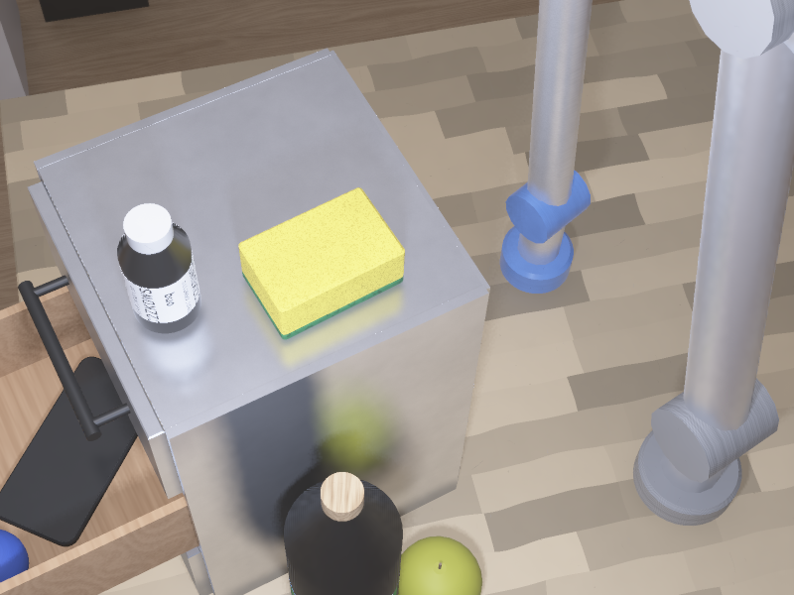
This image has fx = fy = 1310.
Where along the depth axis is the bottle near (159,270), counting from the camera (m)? around 0.839 m
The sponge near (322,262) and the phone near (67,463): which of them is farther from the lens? the phone
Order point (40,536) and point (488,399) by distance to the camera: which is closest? point (40,536)
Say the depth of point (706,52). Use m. around 1.519 m
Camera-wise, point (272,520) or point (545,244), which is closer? point (272,520)
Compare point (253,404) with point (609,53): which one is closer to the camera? point (253,404)
